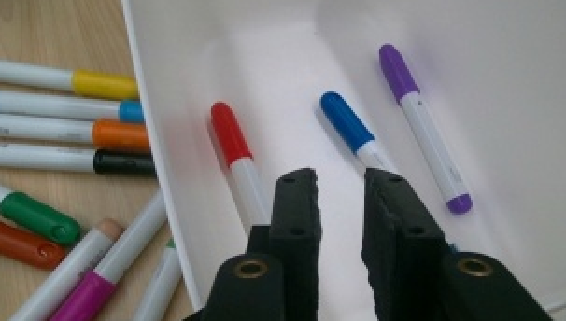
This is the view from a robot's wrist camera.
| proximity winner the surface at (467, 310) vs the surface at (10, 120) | the surface at (467, 310) |
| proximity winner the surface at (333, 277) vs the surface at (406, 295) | the surface at (406, 295) |
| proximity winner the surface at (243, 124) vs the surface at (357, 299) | the surface at (357, 299) |
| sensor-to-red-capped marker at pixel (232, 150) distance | 25.7 cm |
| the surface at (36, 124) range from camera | 26.5 cm |
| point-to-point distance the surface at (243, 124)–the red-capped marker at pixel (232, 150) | 3.1 cm |
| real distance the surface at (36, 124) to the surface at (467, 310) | 27.9 cm |
